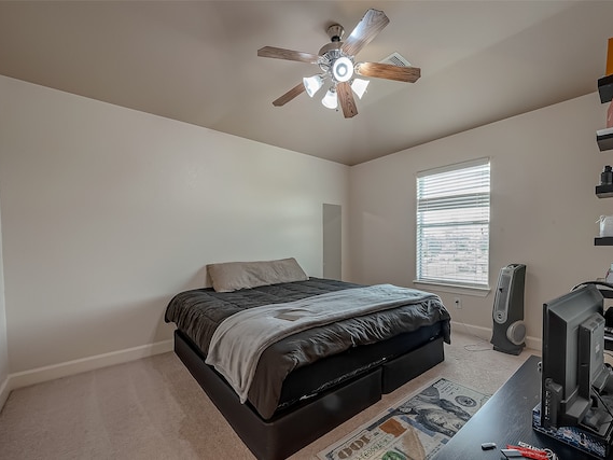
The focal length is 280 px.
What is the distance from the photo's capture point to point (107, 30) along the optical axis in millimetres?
2243

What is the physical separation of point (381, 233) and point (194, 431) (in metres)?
3.53

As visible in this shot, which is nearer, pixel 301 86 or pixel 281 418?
pixel 281 418

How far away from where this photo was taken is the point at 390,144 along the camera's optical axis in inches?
163

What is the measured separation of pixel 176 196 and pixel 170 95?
3.50 ft

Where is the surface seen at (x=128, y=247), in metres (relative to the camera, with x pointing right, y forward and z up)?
(-1.84, 3.01, -0.18)

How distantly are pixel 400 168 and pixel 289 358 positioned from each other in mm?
3492

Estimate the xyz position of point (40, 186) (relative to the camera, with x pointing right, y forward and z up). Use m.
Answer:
(-2.37, 2.62, 0.38)

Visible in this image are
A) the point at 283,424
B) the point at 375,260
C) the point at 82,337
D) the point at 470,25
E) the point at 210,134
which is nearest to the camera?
the point at 283,424

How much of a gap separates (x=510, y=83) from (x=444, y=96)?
60 centimetres

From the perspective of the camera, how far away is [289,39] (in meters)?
2.36

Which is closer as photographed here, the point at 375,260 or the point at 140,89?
the point at 140,89

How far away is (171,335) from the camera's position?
3.22 m

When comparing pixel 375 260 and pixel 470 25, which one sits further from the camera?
pixel 375 260

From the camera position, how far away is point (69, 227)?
2.73 m

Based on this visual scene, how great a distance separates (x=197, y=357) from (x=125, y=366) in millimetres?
974

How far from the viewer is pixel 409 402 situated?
2.03 metres

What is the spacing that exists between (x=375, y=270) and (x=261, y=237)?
1964 millimetres

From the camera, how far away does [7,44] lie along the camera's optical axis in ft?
7.33

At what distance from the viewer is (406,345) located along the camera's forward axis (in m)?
2.31

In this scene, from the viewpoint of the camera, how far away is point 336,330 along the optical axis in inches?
73.5

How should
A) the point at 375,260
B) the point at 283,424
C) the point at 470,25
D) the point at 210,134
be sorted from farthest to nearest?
the point at 375,260 → the point at 210,134 → the point at 470,25 → the point at 283,424

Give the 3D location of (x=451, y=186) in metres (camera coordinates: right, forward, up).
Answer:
(1.93, 3.64, 0.57)
